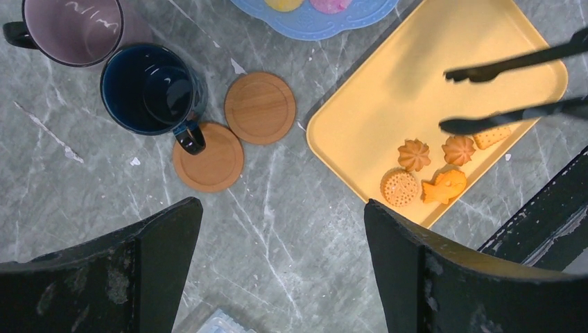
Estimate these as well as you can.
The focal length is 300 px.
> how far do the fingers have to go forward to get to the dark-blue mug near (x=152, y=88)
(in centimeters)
about 22.5 cm
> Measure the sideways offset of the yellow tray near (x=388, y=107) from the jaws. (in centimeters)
right by 12.8 cm
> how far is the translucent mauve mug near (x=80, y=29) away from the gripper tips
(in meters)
about 0.347 m
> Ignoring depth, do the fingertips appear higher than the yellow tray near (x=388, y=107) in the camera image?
no
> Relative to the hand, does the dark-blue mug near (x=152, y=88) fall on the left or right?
left
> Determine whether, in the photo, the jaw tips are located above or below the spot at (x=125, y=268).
above
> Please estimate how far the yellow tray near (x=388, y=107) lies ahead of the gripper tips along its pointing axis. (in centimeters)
about 22.9 cm
